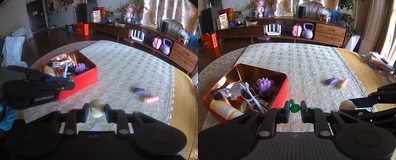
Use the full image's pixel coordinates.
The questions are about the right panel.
Q: Figure out whether the purple spiky toy at (265,85) or the small green peg at (294,106) is nearer the camera.
A: The small green peg.
Q: What's the range from the camera to the point at (237,10)?
A: About 1.5 meters.
Q: How far apart, point to point, are the purple spiky toy at (265,85) and the long wooden sideboard at (282,30)?
A: About 1.8 meters.
Q: Let me know the depth of the long wooden sideboard at (282,30).
A: About 1.8 meters.
